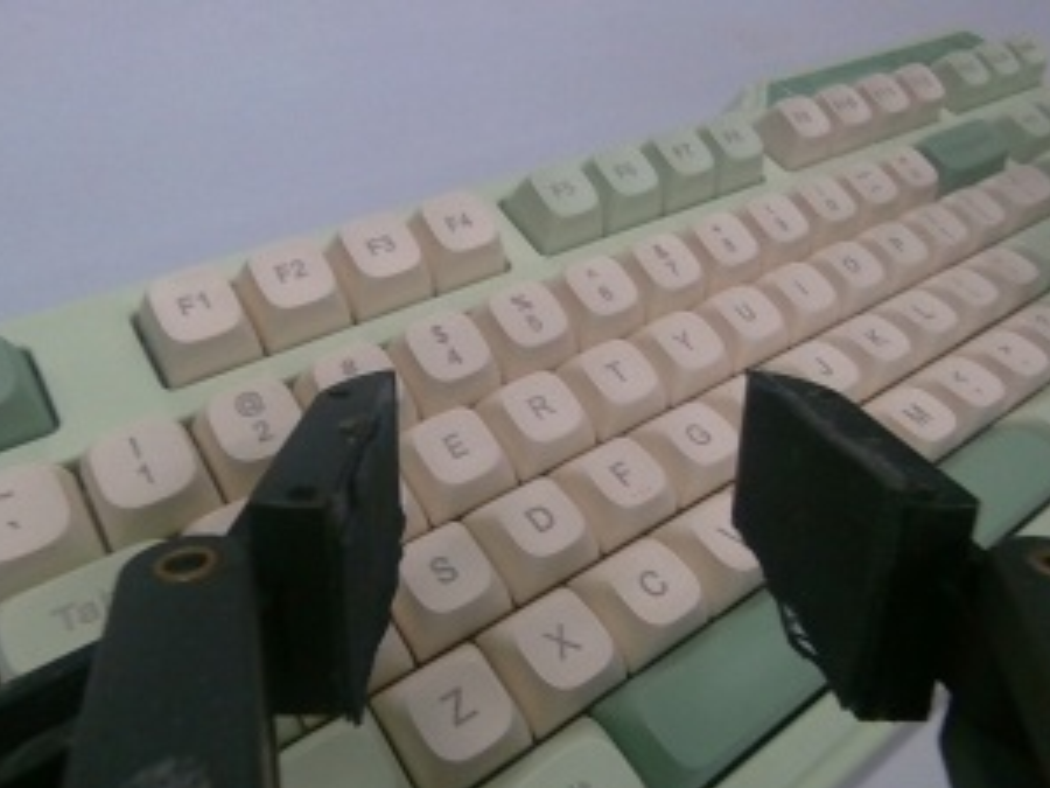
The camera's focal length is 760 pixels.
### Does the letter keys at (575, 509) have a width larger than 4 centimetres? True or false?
false

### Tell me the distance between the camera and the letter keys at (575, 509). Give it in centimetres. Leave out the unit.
12.9

